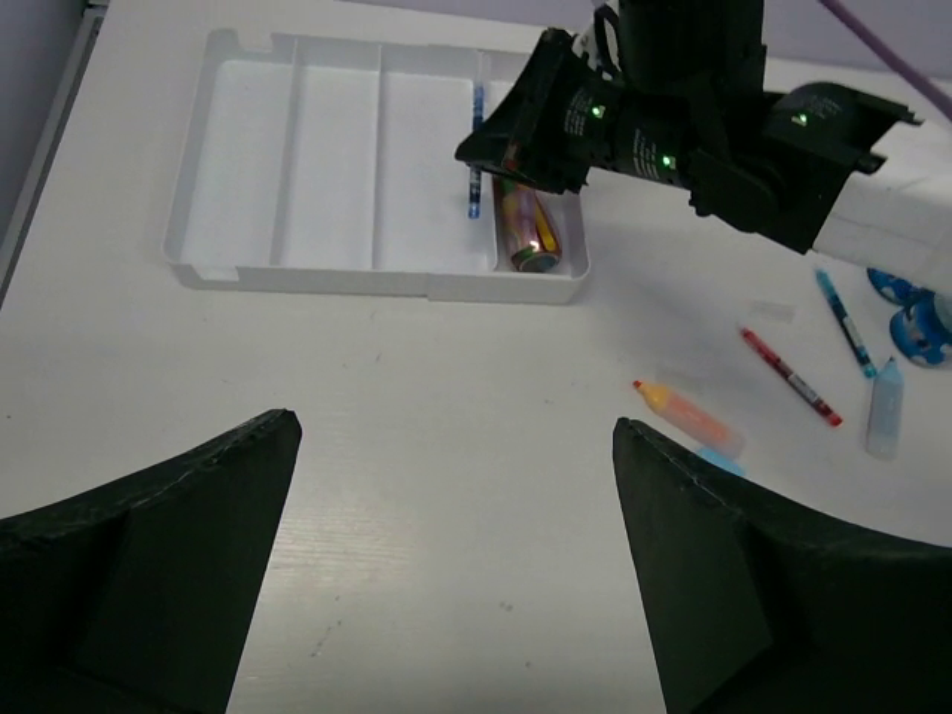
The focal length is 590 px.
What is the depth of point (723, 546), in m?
0.08
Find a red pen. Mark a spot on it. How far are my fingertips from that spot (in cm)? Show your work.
Where the fingertips would meet: pixel (452, 428), depth ≈ 14.9 cm
Red pen: pixel (759, 345), depth ≈ 52.9 cm
Ahead = object depth - fingertip depth = 52.9 - 14.9 = 38.0 cm
Right of the fingertips ≈ 26.4 cm
Down from the fingertips ≈ -3.2 cm
Total distance = sqrt(ahead^2 + right^2 + down^2) = sqrt(38.0^2 + 26.4^2 + (-3.2)^2) = 46.4 cm
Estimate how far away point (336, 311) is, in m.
0.48
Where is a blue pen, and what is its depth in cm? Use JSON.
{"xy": [848, 326], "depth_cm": 55.1}
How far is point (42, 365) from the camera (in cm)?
43.2
